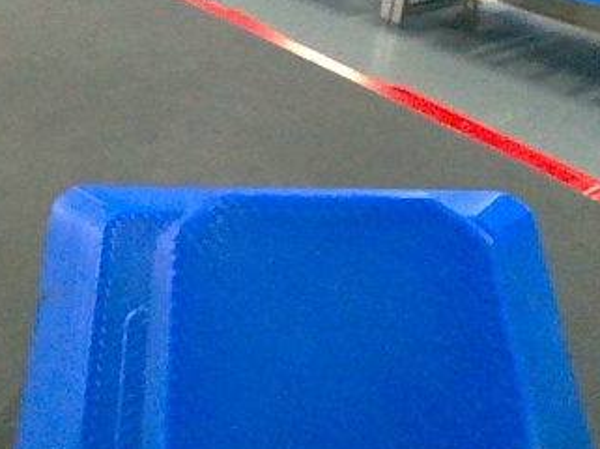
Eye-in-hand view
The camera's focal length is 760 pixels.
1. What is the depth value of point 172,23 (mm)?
850 millimeters
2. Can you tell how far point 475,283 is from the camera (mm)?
67 millimeters
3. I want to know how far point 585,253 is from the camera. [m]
0.533 meters
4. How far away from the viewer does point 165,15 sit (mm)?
874 millimeters
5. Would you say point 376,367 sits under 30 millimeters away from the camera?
No
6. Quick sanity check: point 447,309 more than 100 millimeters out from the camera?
No
